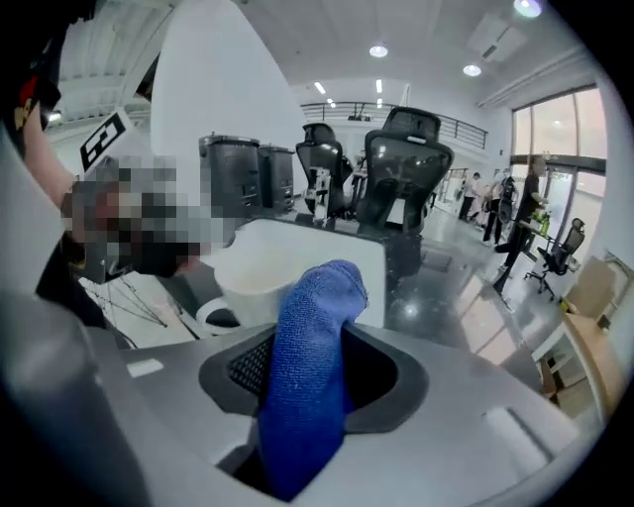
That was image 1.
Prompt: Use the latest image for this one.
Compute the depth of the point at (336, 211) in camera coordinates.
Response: 133.9 cm

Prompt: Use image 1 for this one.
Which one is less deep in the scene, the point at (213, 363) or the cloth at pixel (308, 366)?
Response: the point at (213, 363)

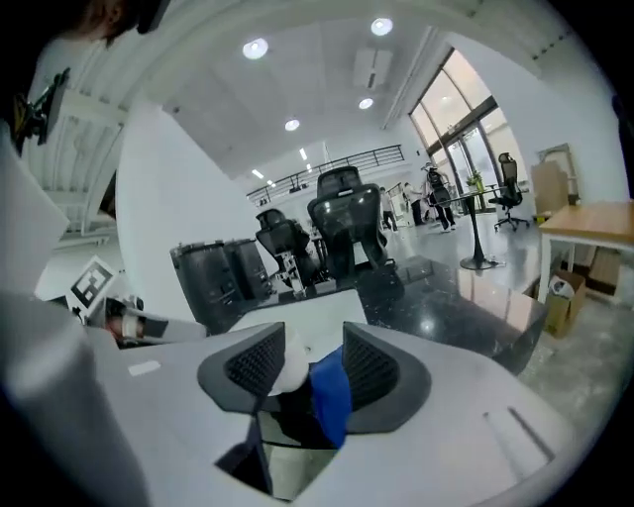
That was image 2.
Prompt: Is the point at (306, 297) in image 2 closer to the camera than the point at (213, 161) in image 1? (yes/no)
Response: yes

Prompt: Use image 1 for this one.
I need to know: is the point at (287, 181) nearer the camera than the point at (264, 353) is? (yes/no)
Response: no

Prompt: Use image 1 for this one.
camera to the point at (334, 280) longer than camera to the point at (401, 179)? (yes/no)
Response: no

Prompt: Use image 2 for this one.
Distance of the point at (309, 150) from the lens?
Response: 519.7 cm

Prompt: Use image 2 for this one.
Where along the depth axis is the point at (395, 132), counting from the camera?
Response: 456.1 cm

